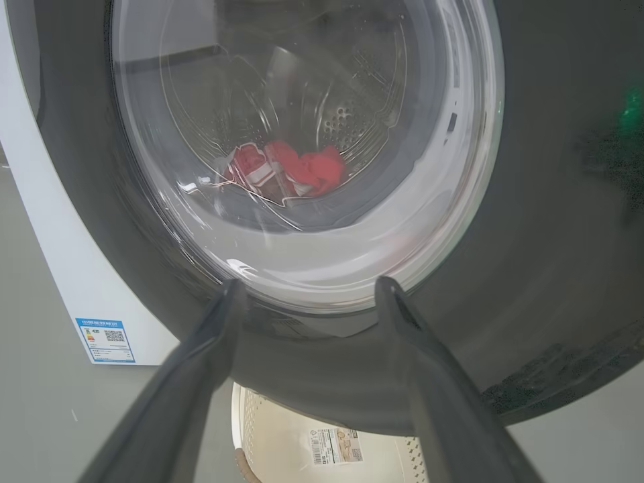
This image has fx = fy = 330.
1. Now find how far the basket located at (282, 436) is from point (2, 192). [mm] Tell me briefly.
The distance from point (2, 192) to the basket located at (282, 436) is 1066 millimeters.
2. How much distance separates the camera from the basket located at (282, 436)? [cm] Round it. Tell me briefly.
The basket located at (282, 436) appears at a camera distance of 51 centimeters.
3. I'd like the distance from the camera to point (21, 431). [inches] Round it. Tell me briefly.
From where the picture was taken, point (21, 431) is about 18 inches away.
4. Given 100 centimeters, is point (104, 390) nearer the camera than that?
Yes.
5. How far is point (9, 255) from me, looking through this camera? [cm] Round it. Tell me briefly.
Point (9, 255) sits 73 centimeters from the camera.
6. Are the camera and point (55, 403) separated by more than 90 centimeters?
No.
